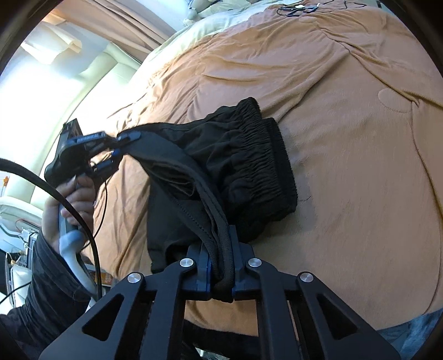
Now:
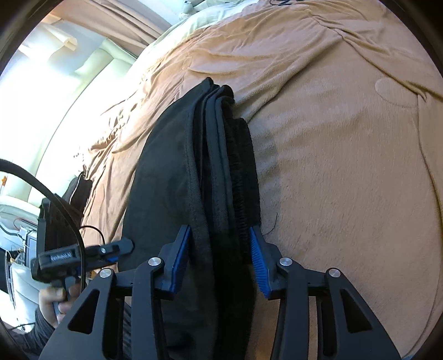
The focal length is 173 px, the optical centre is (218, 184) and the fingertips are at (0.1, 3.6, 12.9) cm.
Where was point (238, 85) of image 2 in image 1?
[262, 91]
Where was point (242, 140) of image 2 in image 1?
[275, 135]
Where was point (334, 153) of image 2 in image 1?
[349, 148]
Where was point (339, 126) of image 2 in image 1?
[351, 129]
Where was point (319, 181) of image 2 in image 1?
[338, 173]
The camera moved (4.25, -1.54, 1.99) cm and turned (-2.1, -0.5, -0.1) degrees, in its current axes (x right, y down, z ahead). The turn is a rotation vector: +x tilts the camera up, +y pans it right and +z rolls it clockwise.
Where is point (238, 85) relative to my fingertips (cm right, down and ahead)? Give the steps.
In image 1: (262, 91)
Lens distortion: too large to triangulate
Estimated depth ≈ 23.3 cm
Right of the camera ≈ 3.1 cm
Down from the camera ≈ -15.2 cm
Offset = (right, down, depth) - fingertips = (3.1, -15.2, 23.3) - (0.1, 3.6, 12.9) = (3.0, -18.8, 10.4) cm
Would closing now pinch that exact spot? no
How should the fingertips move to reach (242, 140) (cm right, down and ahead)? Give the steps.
In image 1: (275, 135)
Lens distortion: too large to triangulate
Estimated depth ≈ 15.9 cm
Right of the camera ≈ 2.2 cm
Down from the camera ≈ -4.2 cm
Offset = (right, down, depth) - fingertips = (2.2, -4.2, 15.9) - (0.1, 3.6, 12.9) = (2.1, -7.8, 3.0) cm
Would closing now pinch that exact spot? no
